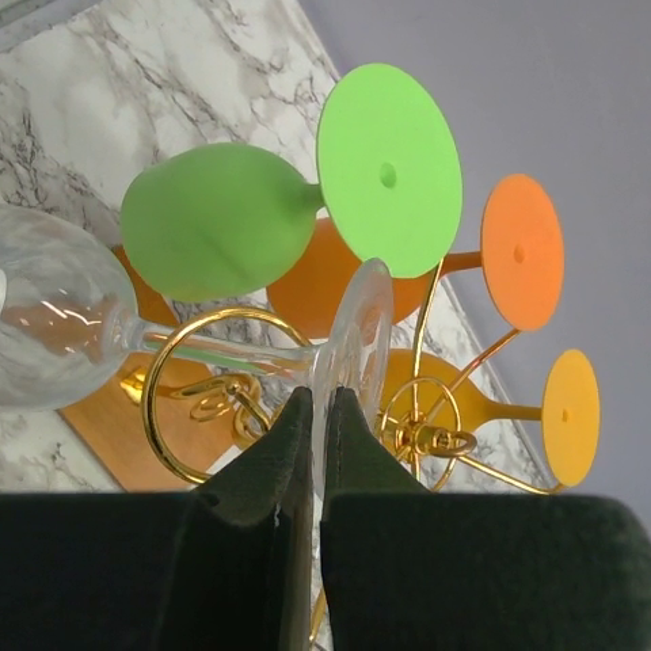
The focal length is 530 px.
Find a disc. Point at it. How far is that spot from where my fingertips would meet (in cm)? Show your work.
Where the fingertips would meet: pixel (327, 399), depth ~ 14.9 cm
Disc: pixel (388, 156), depth ~ 19.1 cm
Forward = object depth - fingertip depth = 19.1 - 14.9 = 4.2 cm
Right of the fingertips ~ 2.0 cm
Down from the fingertips ~ -8.2 cm
Total distance = sqrt(forward**2 + right**2 + down**2) = sqrt(4.2**2 + 2.0**2 + (-8.2)**2) = 9.4 cm
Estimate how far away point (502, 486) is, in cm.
92.4
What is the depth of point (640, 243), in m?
0.578
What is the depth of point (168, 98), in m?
0.483
